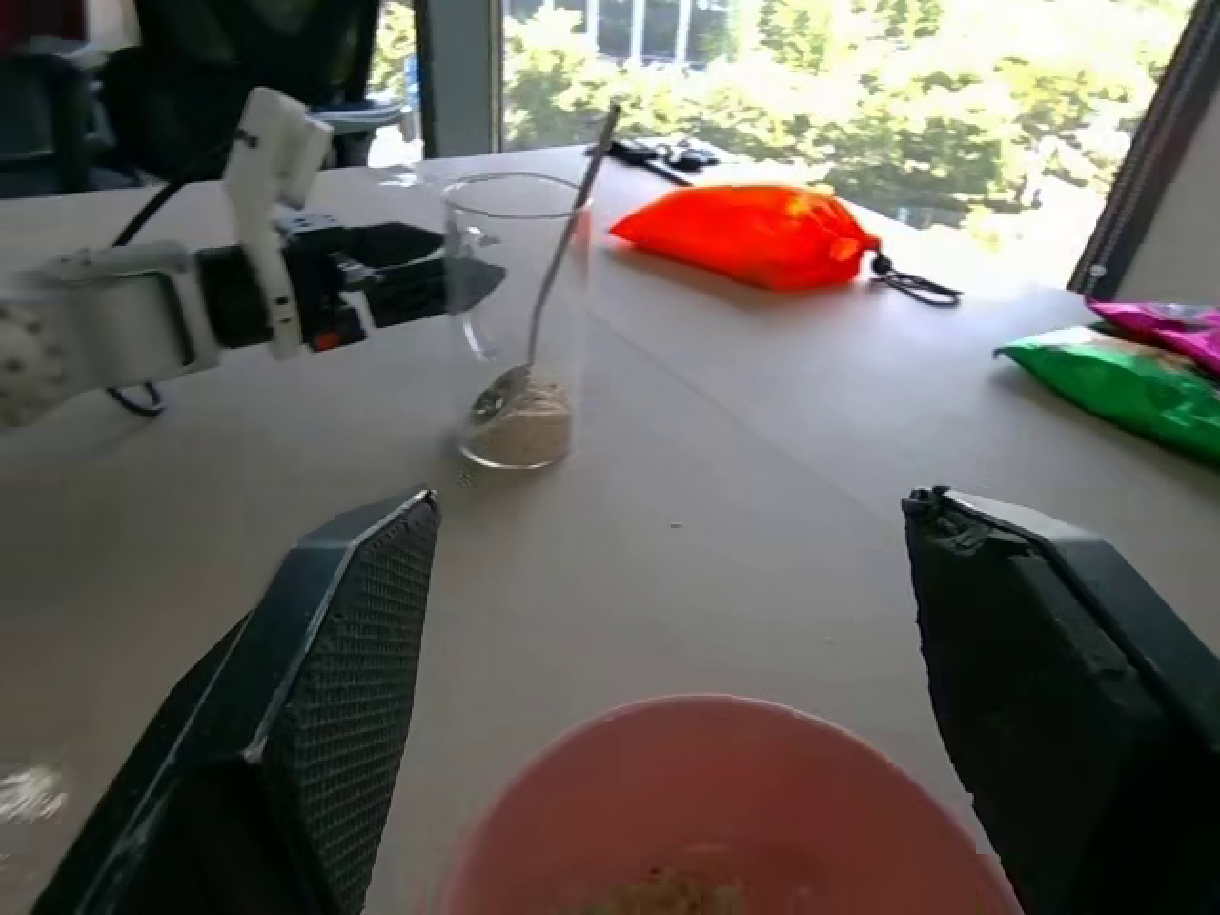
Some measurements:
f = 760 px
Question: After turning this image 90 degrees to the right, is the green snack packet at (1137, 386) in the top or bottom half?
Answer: Bottom

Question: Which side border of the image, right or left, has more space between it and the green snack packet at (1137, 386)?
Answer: Left

